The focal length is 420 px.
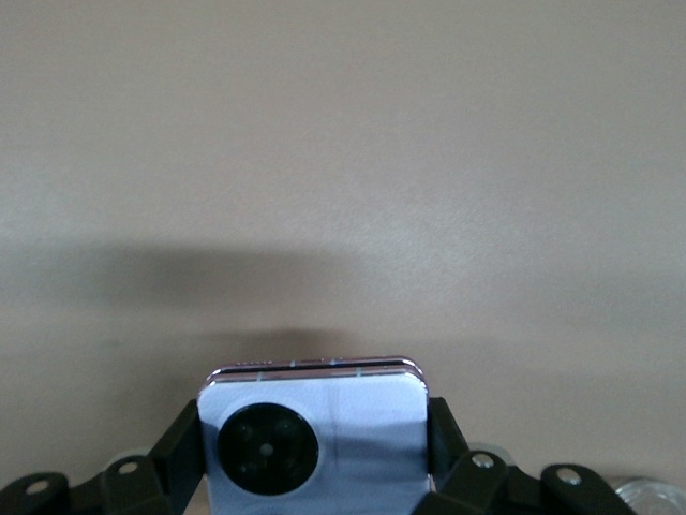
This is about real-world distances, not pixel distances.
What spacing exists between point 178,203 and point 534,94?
0.201 m

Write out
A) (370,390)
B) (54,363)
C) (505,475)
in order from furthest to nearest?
(54,363) > (370,390) > (505,475)

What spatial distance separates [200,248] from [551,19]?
0.749 ft

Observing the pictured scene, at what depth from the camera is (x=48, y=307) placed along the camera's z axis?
0.695ft

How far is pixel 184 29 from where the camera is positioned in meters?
0.216

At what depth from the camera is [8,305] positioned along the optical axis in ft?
0.691

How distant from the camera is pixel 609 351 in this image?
229 mm

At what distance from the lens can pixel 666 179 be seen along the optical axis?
0.231 m

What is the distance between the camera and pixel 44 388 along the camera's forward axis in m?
0.212

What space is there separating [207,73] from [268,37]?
0.038 metres

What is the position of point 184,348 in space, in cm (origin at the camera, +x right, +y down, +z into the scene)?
(-8.4, 4.6, 21.6)

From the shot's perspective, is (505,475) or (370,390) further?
(370,390)

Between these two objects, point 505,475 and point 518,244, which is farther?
point 518,244

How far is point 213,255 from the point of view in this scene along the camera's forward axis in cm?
21.7

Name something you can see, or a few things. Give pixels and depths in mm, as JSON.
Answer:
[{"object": "phone", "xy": [354, 429], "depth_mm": 132}]

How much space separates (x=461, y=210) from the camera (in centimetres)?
22.4

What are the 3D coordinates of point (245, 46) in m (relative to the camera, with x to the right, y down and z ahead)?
(-0.053, -0.112, 0.218)

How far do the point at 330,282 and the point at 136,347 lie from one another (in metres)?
0.106
